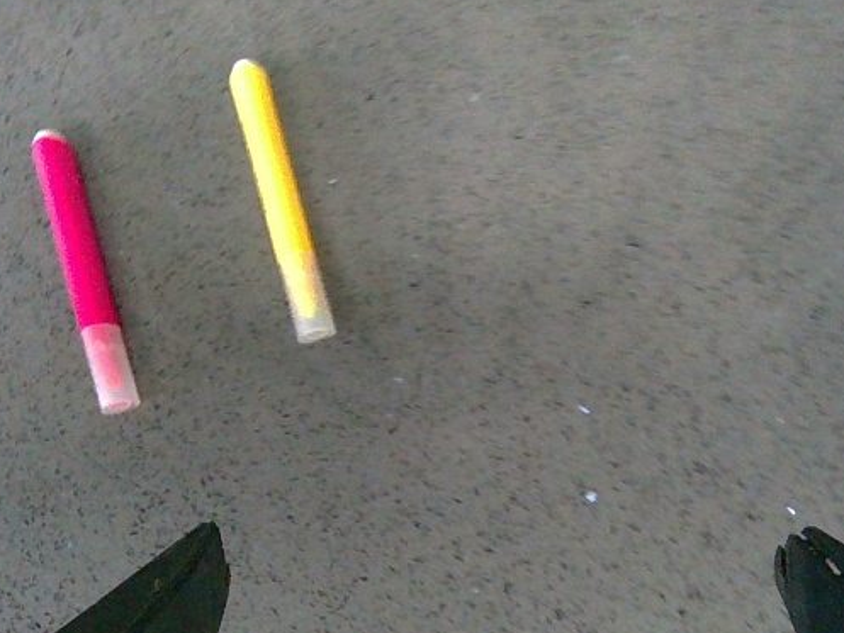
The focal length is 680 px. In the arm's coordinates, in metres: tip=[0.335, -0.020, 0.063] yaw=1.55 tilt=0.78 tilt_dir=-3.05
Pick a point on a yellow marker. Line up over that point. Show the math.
Yellow marker: pixel (252, 90)
Going straight down, the gripper lands at: (498, 561)
Error right in the picture ≈ -0.105 m
Error up in the picture ≈ 0.196 m
Picture right, in the arm's axes = (cos(yaw), sin(yaw)) = (cos(1.55), sin(1.55)) = (0.021, 1.000)
Picture up, in the arm's axes = (-sin(yaw), cos(yaw)) = (-1.000, 0.021)
Move = error right × picture right + error up × picture up = -0.105 × (0.021, 1.000) + 0.196 × (-1.000, 0.021) = (-0.198, -0.101) m
New position = tip + move = (0.335, -0.020) + (-0.198, -0.101) = (0.137, -0.121) m
Length of the move = √((-0.198)² + (-0.101)²) = 0.222 m
Lined up before the move (within 0.02 m)? 0.222 ≥ 0.02, so no
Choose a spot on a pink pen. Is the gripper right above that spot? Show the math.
Pink pen: pixel (55, 158)
Going straight down, the gripper lands at: (498, 561)
Error right in the picture ≈ -0.192 m
Error up in the picture ≈ 0.167 m
Picture right, in the arm's axes = (cos(yaw), sin(yaw)) = (cos(1.55), sin(1.55)) = (0.021, 1.000)
Picture up, in the arm's axes = (-sin(yaw), cos(yaw)) = (-1.000, 0.021)
Move = error right × picture right + error up × picture up = -0.192 × (0.021, 1.000) + 0.167 × (-1.000, 0.021) = (-0.171, -0.188) m
New position = tip + move = (0.335, -0.020) + (-0.171, -0.188) = (0.164, -0.208) m
Length of the move = √((-0.171)² + (-0.188)²) = 0.254 m
Lined up (within 0.02 m)? 0.254 ≥ 0.02, so no
